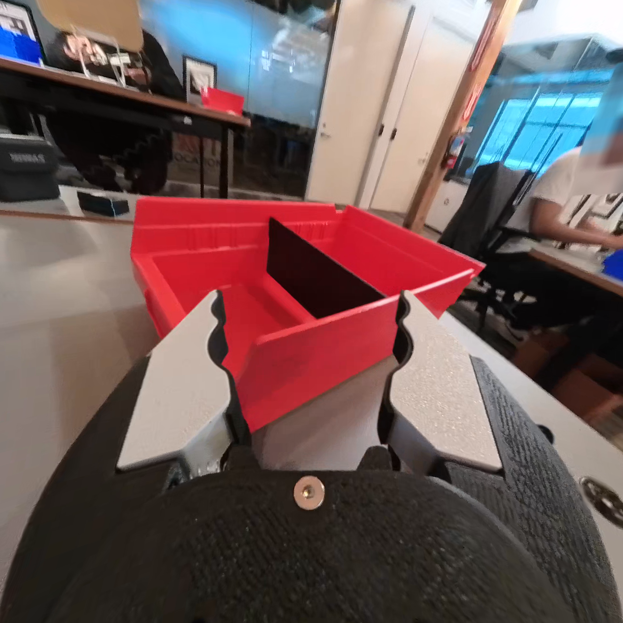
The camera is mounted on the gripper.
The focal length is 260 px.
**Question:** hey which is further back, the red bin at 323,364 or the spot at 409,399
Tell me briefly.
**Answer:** Probably the red bin at 323,364.

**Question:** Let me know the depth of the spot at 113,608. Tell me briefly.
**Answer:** Roughly 3.8 cm from the viewpoint.

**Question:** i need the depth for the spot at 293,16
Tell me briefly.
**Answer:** Roughly 285.9 cm from the viewpoint.

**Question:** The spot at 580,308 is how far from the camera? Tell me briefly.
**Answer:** Somewhere near 129.4 cm.

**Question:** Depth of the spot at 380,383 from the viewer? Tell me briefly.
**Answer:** It's roughly 25.0 cm from the lens.

